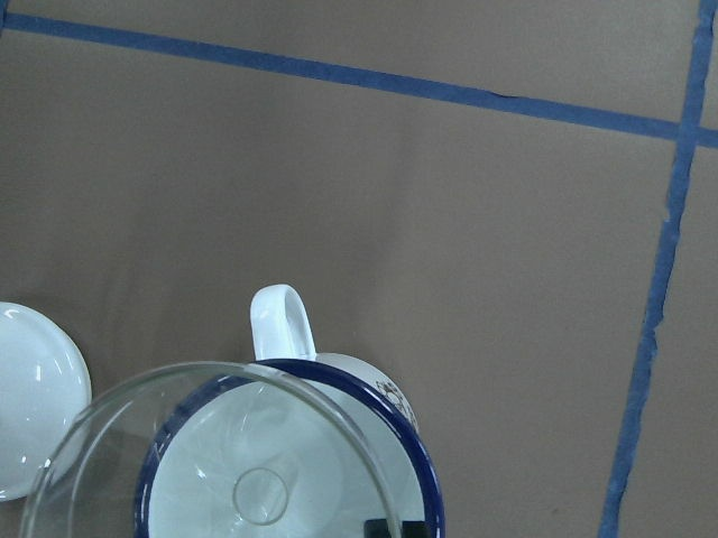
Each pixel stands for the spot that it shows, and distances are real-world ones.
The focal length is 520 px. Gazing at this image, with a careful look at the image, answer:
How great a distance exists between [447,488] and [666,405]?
0.388ft

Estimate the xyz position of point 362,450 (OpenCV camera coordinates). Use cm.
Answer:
(0.1, 5.6, 16.4)

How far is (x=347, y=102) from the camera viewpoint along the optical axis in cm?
28.6

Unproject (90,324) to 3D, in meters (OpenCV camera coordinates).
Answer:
(-0.151, 0.029, 0.292)

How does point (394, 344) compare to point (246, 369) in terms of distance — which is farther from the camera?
point (394, 344)

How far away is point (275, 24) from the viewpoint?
0.292 m

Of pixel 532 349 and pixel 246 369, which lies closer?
pixel 246 369

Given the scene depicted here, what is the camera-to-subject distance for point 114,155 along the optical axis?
29.6 cm

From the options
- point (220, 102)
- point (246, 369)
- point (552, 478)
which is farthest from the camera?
point (220, 102)

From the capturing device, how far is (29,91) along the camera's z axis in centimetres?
30.3

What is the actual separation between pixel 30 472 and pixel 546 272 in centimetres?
29.6

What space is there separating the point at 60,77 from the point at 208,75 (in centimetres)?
8.9

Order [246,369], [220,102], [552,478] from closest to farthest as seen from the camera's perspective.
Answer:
[246,369]
[552,478]
[220,102]

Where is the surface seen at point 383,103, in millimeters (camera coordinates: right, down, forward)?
(13, -92, 284)

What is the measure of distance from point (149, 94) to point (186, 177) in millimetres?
53

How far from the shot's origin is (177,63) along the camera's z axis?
0.971 feet

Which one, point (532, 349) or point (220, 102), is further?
point (220, 102)

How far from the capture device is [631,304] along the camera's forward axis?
26.6 centimetres

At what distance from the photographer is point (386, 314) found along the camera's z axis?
27.7cm

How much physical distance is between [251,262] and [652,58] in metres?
0.238

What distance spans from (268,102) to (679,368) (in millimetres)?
257

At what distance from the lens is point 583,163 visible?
0.894 ft

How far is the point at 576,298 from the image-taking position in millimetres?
269
